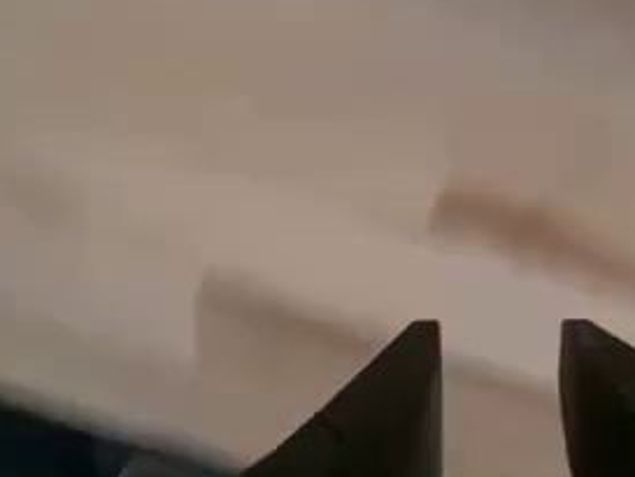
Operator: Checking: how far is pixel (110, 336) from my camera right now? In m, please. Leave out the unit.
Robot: 0.243
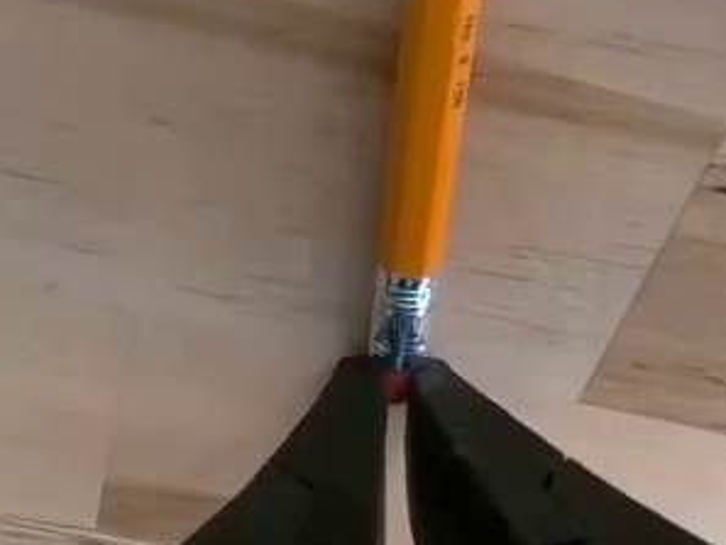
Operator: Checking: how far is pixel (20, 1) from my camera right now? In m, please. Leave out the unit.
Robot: 0.082
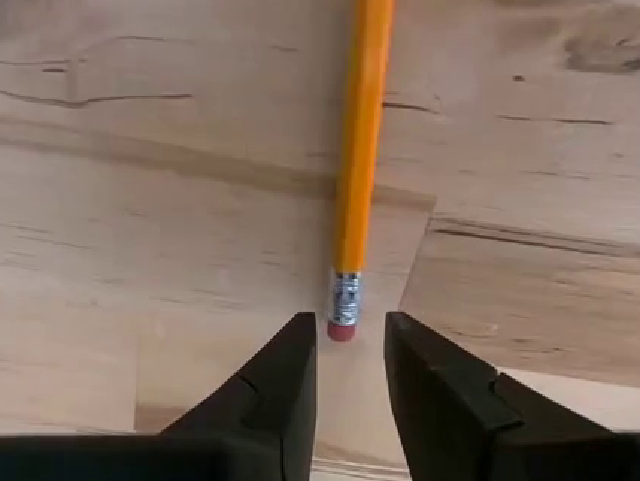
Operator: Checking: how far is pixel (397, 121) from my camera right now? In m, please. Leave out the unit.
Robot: 0.100
